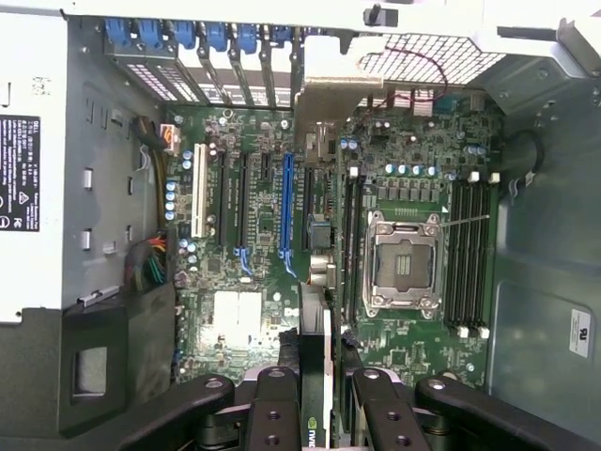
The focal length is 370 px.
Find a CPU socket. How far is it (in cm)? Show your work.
Location: (401, 249)
Edges: (401, 308), (402, 221)
Span in pixels = √((402 - 401)² + (308 - 221)²) = 87 px
True span ≈ 8.4 cm
Depth = focal length · true span / span in pixels = 370 · 8.4 / 87 = 35.7 cm
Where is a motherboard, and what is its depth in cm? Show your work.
Location: (387, 225)
Edges: (179, 235), (493, 241)
Span in pixels = √((493 - 179)² + (241 - 235)²) = 314 px
True span ≈ 30.3 cm
Depth = focal length · true span / span in pixels = 370 · 30.3 / 314 = 35.7 cm
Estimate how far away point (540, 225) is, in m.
0.299
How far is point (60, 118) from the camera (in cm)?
20.5
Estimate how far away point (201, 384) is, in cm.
9.9
